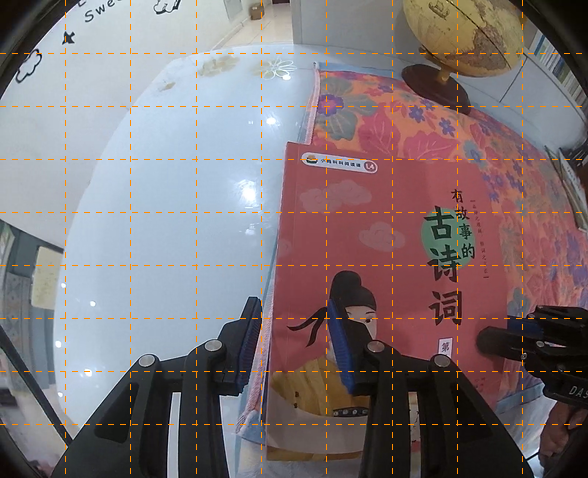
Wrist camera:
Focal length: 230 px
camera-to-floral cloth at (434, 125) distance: 8.6 in.
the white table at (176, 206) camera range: 8.6 in.
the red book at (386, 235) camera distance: 5.3 in.
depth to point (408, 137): 8.5 in.
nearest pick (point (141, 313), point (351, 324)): Point (351, 324).
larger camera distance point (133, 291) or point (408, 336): Point (133, 291).
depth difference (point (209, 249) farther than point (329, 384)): 3.5 in.
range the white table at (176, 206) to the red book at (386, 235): 8.1 in.
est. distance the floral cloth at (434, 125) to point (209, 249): 12.0 in.
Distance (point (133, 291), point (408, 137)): 13.8 in.
